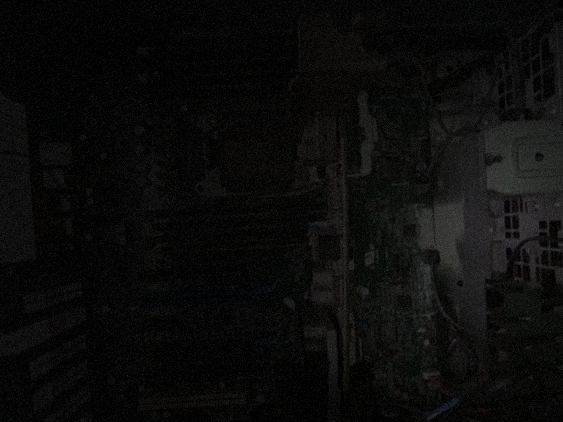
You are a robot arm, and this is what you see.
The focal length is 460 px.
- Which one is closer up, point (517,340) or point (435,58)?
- Point (517,340)
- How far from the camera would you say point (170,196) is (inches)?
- 14.9 inches
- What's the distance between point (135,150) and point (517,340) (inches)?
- 12.4 inches
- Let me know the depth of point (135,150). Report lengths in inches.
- 14.6 inches
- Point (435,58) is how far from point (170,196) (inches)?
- 9.9 inches
